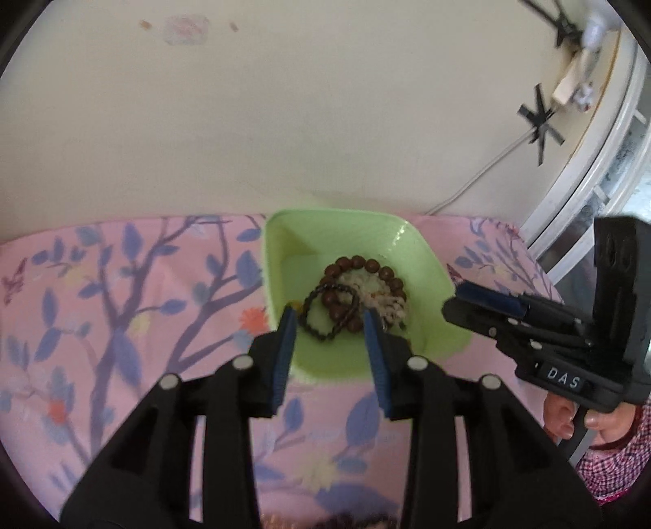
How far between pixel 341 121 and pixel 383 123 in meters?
0.047

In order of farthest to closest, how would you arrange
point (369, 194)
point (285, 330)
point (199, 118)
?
point (369, 194), point (199, 118), point (285, 330)

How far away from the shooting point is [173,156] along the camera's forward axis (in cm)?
19.5

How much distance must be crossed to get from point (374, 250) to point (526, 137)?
0.340 m

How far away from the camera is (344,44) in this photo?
158 mm

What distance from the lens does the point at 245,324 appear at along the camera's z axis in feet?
0.672

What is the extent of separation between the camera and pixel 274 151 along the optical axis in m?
0.231

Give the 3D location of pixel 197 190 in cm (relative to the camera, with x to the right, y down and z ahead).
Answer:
(-14.0, -7.2, 23.6)

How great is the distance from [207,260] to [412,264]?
221mm

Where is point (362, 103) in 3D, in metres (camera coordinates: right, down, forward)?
(0.033, -0.152, 0.211)

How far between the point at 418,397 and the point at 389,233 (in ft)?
0.782

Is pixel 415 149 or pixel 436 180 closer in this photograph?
pixel 415 149

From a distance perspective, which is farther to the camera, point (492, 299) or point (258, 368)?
point (492, 299)

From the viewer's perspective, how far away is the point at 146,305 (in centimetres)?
18.3

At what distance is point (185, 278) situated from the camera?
21.5cm

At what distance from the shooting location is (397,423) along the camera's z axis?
17.3 cm

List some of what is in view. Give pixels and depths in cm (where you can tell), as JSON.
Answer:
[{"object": "thin black bead bracelet", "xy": [326, 311]}, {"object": "pink cloth", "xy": [122, 309], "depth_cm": 17.1}, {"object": "white cable", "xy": [480, 175]}, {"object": "cream wall", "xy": [305, 101], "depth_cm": 19.8}, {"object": "green tray", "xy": [423, 260], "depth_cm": 25.9}, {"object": "pale bead strand", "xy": [387, 303]}]

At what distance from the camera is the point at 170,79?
0.449ft
